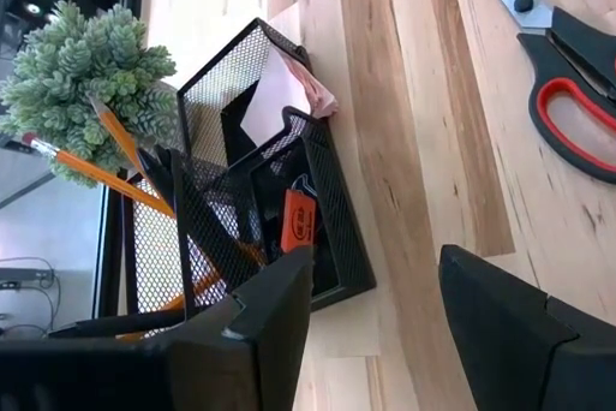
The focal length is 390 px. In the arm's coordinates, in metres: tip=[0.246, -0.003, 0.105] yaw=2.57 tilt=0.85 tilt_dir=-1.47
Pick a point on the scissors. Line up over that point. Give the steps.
Scissors: at (566, 42)
Where the gripper would land: (501, 285)
Error right in the image ~ 0.050 m
Error up in the image ~ 0.124 m
Image right, in the arm's axes = (cos(yaw), sin(yaw)) = (cos(2.57), sin(2.57)) = (-0.841, 0.541)
Image up, in the arm's axes = (-sin(yaw), cos(yaw)) = (-0.541, -0.841)
Move = error right * image right + error up * image up = 0.050 * (-0.841, 0.541) + 0.124 * (-0.541, -0.841) = (-0.109, -0.077) m
Target = tip + move = (0.246, -0.003) + (-0.109, -0.077) = (0.137, -0.080) m
Length of the move = sqrt((-0.109)**2 + (-0.077)**2) = 0.133 m
Already lined up (within 0.02 m)? 0.133 >= 0.02, so no
